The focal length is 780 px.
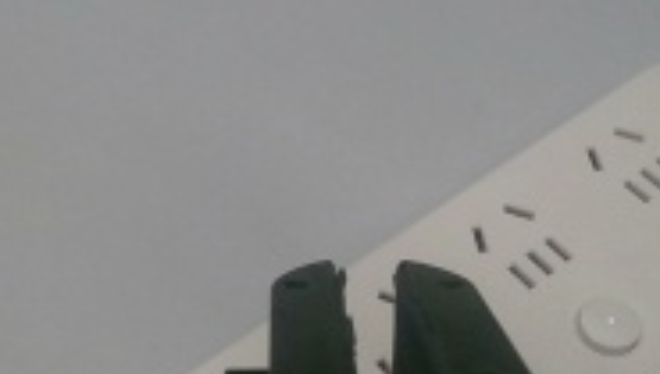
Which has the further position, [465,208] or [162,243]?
[162,243]

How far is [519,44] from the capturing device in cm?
29.1

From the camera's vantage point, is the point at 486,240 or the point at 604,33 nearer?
the point at 486,240

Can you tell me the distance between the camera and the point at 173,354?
0.213 m

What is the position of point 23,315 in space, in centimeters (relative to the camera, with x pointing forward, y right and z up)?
(21.9, -9.0, -3.7)

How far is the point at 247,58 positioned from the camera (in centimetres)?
28.6

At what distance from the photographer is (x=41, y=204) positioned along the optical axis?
0.244 m

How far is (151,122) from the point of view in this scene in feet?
0.873

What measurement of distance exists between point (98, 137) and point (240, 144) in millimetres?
49

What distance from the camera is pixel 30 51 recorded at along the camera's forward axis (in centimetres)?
28.8

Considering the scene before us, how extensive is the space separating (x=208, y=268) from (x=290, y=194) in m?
0.037

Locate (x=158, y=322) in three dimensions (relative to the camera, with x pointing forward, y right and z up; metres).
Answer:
(0.219, -0.050, -0.039)

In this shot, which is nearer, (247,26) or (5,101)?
(5,101)

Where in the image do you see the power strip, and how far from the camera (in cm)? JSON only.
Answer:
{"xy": [633, 240], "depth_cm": 20.1}

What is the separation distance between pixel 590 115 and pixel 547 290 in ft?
0.202

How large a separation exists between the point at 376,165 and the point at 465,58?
0.059 metres

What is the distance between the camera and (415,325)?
0.089 meters

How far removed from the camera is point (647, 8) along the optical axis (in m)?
0.303
